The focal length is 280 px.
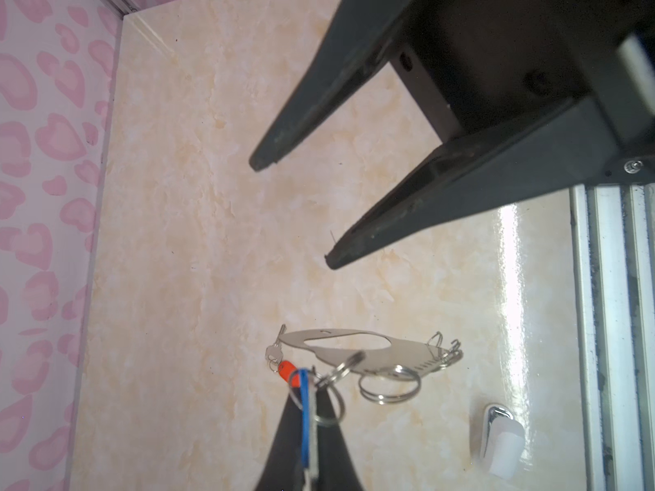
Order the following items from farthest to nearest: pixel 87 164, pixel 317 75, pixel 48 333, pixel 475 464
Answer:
pixel 87 164 → pixel 48 333 → pixel 475 464 → pixel 317 75

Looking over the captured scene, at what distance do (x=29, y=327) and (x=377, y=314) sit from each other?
0.541 metres

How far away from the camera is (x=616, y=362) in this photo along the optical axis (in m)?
0.305

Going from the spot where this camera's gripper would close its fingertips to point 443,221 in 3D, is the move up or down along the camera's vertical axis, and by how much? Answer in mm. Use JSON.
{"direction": "up", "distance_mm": 58}

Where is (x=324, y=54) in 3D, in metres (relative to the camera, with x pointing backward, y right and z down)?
(-0.075, -0.001, -0.049)

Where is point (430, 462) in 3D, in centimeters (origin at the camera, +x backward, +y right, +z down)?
(-32.7, 11.7, 23.4)

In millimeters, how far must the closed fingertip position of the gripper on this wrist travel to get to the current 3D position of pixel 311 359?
289

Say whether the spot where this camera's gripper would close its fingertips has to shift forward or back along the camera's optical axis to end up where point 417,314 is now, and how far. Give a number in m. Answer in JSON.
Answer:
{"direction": "forward", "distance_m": 0.253}

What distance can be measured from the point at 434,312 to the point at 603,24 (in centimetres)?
30.7

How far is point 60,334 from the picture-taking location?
44.4 centimetres

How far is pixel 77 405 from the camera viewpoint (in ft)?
1.462

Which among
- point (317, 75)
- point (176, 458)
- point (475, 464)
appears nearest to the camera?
point (317, 75)

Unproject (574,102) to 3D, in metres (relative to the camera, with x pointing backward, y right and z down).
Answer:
(-0.074, 0.061, -0.033)

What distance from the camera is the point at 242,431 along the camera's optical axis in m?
0.376

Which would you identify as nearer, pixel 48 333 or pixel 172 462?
pixel 172 462

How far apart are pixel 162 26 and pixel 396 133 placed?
0.480 m

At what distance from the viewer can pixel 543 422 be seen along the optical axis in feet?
1.018

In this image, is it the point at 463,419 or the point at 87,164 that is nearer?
the point at 463,419

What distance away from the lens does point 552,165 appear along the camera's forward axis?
7.7 centimetres

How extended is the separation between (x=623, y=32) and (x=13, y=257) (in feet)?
2.079

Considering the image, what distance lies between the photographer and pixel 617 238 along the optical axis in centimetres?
31.6

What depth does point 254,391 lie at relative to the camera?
1.242 feet

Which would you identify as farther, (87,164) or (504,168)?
(87,164)

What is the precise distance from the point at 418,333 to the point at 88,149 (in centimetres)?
64.0

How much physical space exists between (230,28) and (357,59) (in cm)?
51.3

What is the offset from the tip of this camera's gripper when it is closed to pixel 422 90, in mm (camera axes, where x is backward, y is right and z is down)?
(-28, 49, -113)

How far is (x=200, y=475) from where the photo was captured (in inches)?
15.05
